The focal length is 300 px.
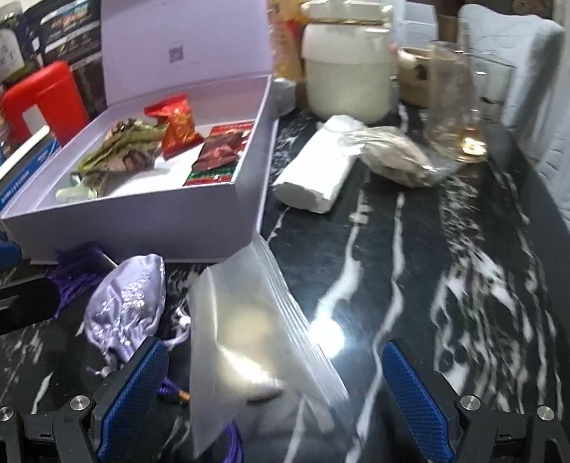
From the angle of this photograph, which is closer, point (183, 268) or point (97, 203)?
point (97, 203)

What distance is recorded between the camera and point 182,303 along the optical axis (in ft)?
0.546

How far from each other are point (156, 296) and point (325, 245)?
0.354 ft

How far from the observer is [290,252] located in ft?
0.619

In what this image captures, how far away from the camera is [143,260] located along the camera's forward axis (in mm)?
155

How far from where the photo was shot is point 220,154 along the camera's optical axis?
24.0 centimetres

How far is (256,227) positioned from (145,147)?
0.156m

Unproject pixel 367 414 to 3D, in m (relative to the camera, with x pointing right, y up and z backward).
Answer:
(0.039, -0.082, -0.113)

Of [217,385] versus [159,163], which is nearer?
[217,385]

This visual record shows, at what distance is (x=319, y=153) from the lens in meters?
0.233

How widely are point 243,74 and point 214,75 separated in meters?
0.034

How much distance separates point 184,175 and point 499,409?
0.972 feet

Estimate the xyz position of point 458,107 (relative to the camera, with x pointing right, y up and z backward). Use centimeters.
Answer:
(15.7, 11.6, -22.2)

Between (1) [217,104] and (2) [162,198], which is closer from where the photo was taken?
(2) [162,198]

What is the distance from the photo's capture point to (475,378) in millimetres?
116

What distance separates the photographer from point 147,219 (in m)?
0.164

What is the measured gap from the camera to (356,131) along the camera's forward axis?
0.741 ft
